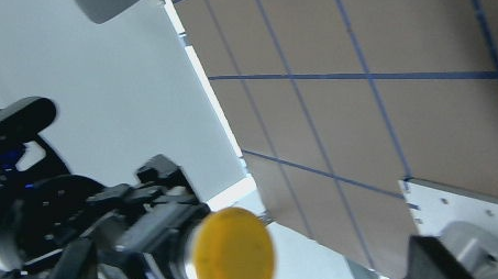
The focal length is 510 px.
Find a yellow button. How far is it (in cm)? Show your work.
Location: (233, 248)
Opposite edges: (195, 270), (273, 250)
Size in pixels = sqrt((273 - 195)^2 + (270 - 250)^2) = 81 px
True size ≈ 4.3 cm
Distance = focal length * true size / size in pixels = 510 * 4.3 / 81 = 27.1 cm
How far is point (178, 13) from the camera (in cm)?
145.7
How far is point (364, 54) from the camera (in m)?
0.829
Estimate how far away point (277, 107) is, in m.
1.187
